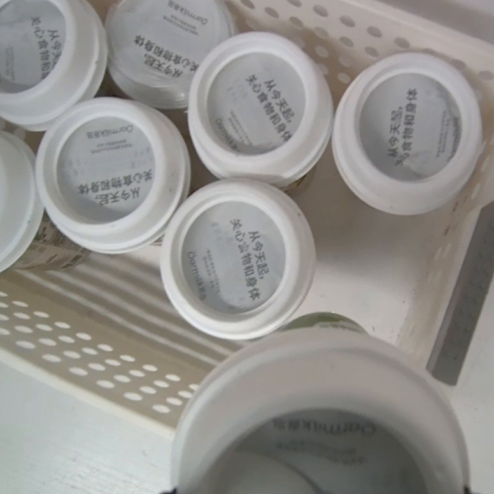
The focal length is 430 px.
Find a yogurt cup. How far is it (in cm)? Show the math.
Position in the image: (407, 120)
Opposite edges: (333, 134), (482, 134)
Size in the image = 482 - 333 = 149 px
Actual size ≈ 6.9 cm
Depth = focal length · actual size / size in the image = 430 · 6.9 / 149 = 19.9 cm
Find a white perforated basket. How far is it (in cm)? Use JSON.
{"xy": [89, 327], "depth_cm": 27.2}
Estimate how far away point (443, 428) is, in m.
0.086
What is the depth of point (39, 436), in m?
0.274
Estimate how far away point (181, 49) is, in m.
0.234
